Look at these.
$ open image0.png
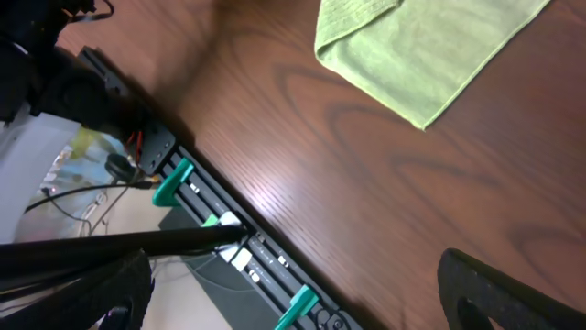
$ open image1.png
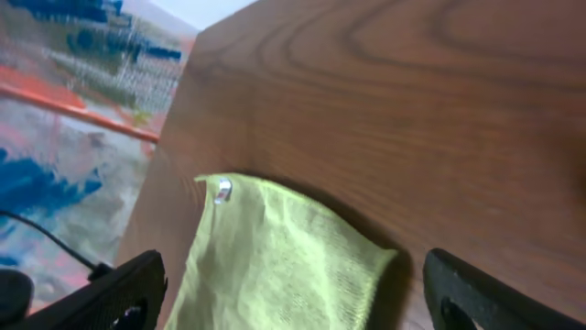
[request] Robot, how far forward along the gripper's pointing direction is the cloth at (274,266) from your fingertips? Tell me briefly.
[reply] 12.5 cm from the fingertips.
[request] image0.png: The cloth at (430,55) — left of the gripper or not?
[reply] no
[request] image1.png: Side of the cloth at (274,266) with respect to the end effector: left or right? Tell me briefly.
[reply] Going by the photo, left.
